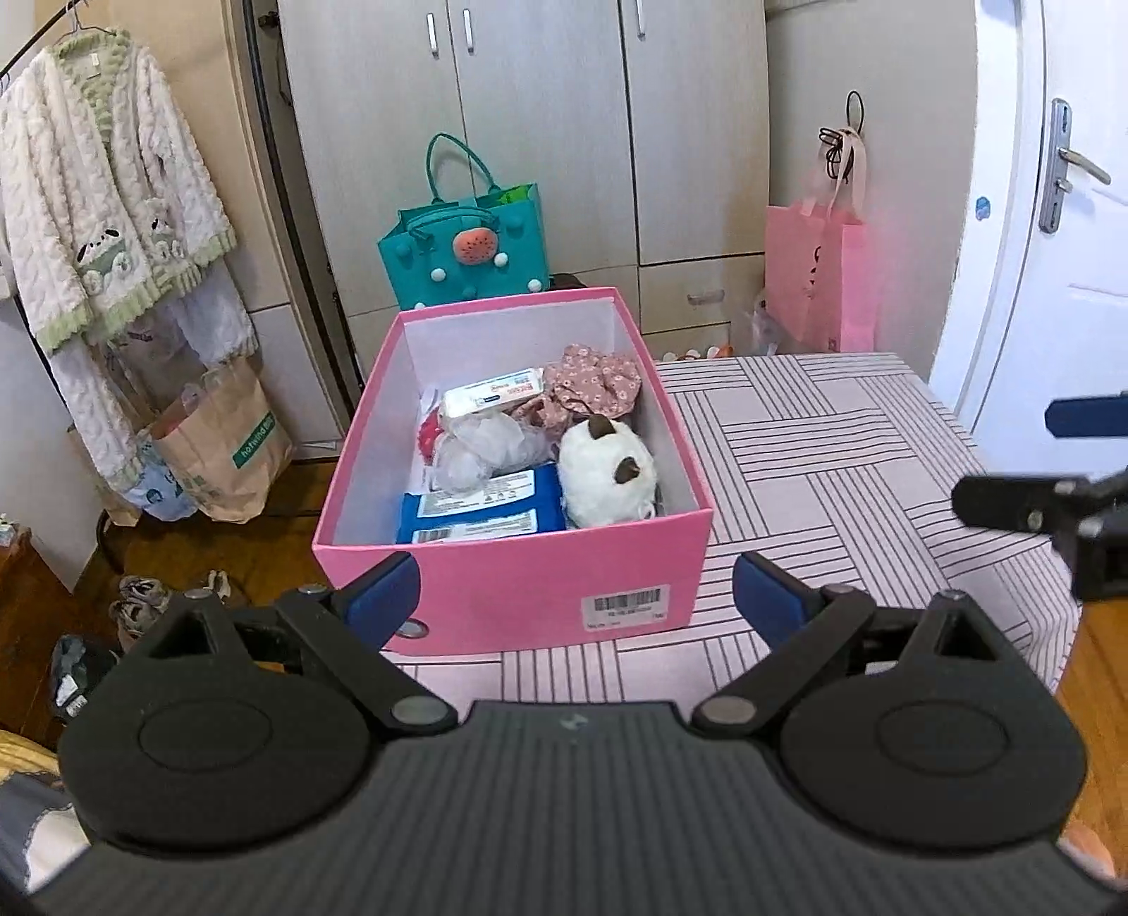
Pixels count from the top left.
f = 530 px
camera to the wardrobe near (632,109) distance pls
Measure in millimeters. 969 millimeters
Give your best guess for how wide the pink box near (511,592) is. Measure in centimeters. 20.8 centimeters
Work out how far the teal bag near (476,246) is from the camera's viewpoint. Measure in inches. 35.0 inches
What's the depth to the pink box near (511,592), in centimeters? 26.5 centimeters
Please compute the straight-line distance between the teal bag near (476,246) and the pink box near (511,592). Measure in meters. 0.765 meters
